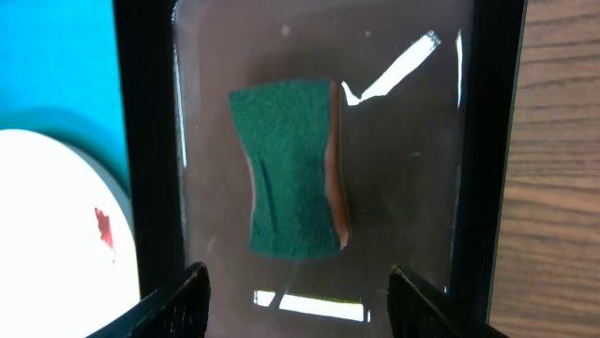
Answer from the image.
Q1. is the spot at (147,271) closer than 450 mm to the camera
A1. yes

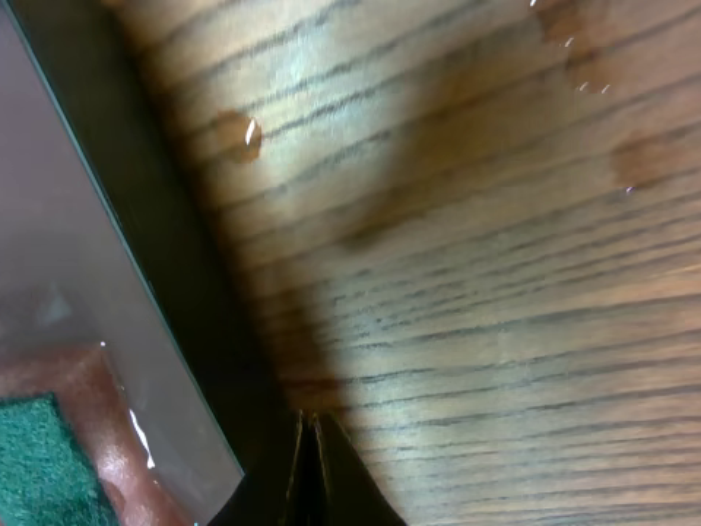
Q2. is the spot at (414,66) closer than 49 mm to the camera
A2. no

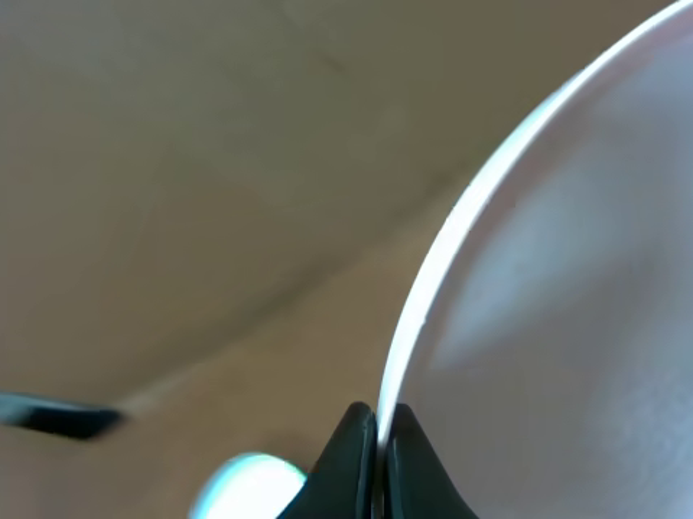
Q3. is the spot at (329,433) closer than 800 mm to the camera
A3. yes

